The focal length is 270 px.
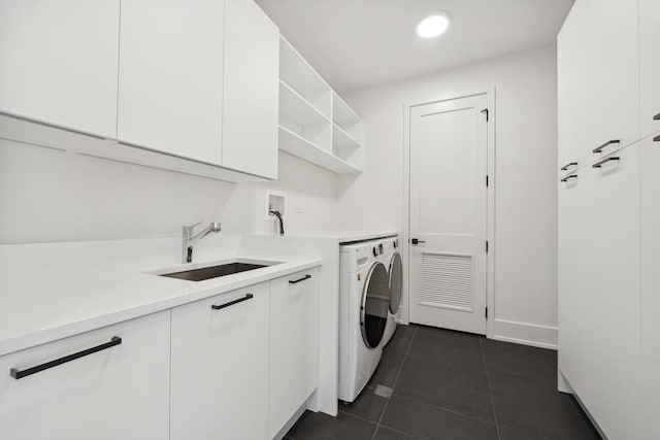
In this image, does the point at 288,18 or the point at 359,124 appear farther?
the point at 359,124

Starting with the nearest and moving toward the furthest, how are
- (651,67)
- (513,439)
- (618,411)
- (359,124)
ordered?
(651,67)
(618,411)
(513,439)
(359,124)

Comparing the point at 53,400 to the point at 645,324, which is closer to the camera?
the point at 53,400

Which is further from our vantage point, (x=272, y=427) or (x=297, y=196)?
(x=297, y=196)

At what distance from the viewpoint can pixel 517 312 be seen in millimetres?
2422

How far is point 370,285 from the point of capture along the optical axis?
67.7 inches

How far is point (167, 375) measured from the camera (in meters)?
0.77

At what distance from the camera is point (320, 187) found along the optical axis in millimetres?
2879

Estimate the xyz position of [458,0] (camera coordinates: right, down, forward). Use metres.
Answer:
(0.89, -1.53, 1.86)

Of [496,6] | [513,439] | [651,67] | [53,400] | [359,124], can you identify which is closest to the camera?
[53,400]

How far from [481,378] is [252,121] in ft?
7.26

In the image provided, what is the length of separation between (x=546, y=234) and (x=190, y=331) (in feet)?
9.14

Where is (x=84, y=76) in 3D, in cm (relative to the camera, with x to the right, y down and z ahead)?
(-75, -44, 81)

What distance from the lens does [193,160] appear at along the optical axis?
1164 millimetres

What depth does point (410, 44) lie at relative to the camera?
232cm

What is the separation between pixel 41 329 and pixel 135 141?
66cm

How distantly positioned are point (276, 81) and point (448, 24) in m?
1.47

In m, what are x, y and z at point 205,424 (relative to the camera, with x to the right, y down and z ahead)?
(-0.41, 0.67, 0.87)

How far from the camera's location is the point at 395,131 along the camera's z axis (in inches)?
116

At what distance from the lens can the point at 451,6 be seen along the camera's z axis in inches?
75.3

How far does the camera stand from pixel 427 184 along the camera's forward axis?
9.16 ft

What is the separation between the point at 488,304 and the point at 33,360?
9.56ft

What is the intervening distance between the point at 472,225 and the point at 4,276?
2989 millimetres
